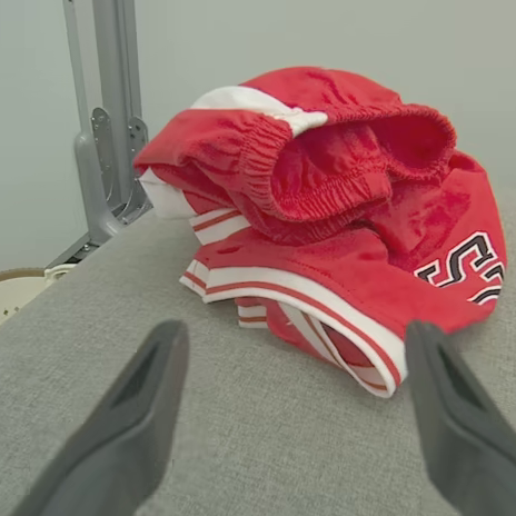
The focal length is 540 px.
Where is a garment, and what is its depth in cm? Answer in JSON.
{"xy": [330, 194], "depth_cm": 26.3}
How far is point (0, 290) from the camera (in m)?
0.694
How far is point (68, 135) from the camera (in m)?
0.825
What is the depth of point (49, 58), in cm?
74.0
